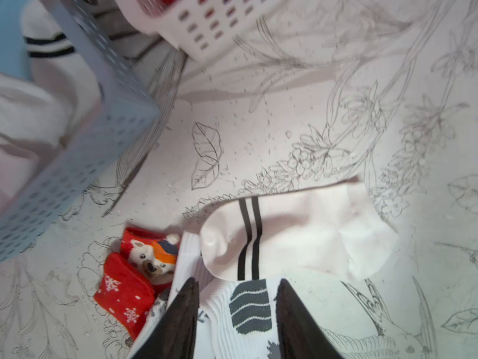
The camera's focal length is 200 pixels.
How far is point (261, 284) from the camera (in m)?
0.196
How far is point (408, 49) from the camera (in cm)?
17.0
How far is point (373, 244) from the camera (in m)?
0.197
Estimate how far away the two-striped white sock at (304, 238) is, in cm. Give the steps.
Physical size ≈ 17.9 cm
Endpoints: (202, 257), (386, 223)
Size in the image = sqrt((386 - 202)^2 + (257 - 223)^2) = 187 px
Depth = focal length * physical size / size in the image = 200 * 17.9 / 187 = 19.1 cm
